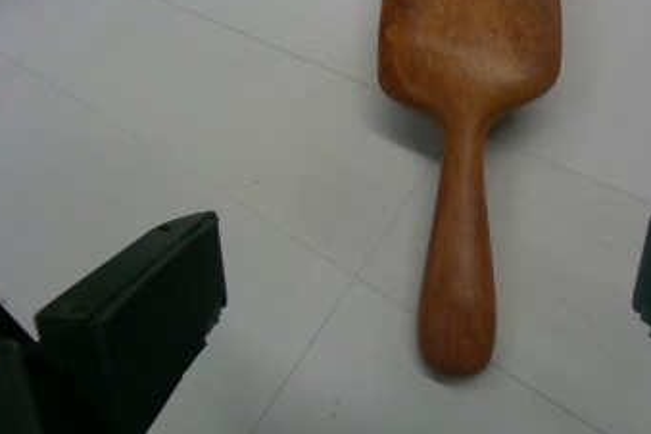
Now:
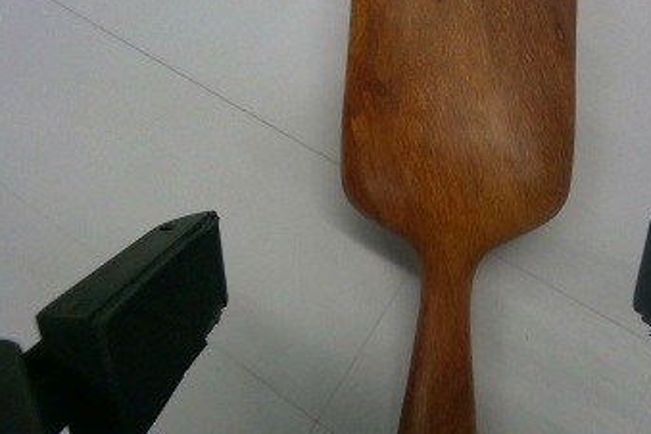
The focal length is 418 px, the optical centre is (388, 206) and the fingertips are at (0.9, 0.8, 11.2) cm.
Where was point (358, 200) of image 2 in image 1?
[390, 86]
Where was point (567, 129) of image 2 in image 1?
[555, 21]
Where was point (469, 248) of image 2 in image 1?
[479, 110]
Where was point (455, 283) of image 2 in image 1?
[469, 138]
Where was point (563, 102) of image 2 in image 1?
[550, 3]
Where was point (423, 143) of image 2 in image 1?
[441, 35]
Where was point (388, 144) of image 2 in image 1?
[414, 41]
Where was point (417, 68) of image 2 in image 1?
out of view
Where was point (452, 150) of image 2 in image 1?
[463, 38]
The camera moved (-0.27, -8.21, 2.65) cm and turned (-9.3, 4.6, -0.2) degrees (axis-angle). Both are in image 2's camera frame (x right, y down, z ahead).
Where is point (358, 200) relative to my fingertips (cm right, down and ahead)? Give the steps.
Match in image 1: (390, 86)
Lens distortion: small
Corrected for the turn = (390, 86) rotated by (9.3, -4.6, 0.2) degrees = (356, 8)
Parallax in y = 8 - 200 = -192 px
Pixels from centre = 8 - 206 = -198 px
Depth = (focal length × move down - pixels from centre × move ahead) / parallax = (418 × (-8.21) - (-198) × 2.65) / (-192) = (-3431.78 - (-524.7)) / (-192) = -2907.08 / (-192) = 15.1 cm
Right of the camera = (x - centre x) × depth / focal length = (358 - 388) × 15.1 / 418 = -1.1 cm
Down from the camera = (y - centre y) × depth / focal length = (200 - 206) × 15.1 / 418 = -0.2 cm
From the fingertips = (right, down, depth) - fingertips = (-1.1, -0.2, 15.1) - (0.9, 0.8, 11.2) = (-2.0, -1.0, 3.9) cm
Between the fingers? no
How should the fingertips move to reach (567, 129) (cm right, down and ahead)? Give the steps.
Match in image 1: (555, 21)
Lens distortion: small
Corrected for the turn = (555, 21) rotated by (9.3, -4.6, 0.2) degrees = (531, -59)
Parallax in y = -59 - 129 = -188 px
Pixels from centre = -59 - 206 = -265 px
Depth = (focal length × move down - pixels from centre × move ahead) / parallax = (418 × (-8.21) - (-265) × 2.65) / (-188) = (-3431.78 - (-702.25)) / (-188) = -2729.53 / (-188) = 14.5 cm
Right of the camera = (x - centre x) × depth / focal length = (567 - 388) × 14.5 / 418 = 6.2 cm
Down from the camera = (y - centre y) × depth / focal length = (129 - 206) × 14.5 / 418 = -2.7 cm
From the fingertips = (right, down, depth) - fingertips = (6.2, -2.7, 14.5) - (0.9, 0.8, 11.2) = (5.3, -3.5, 3.3) cm
Between the fingers? no
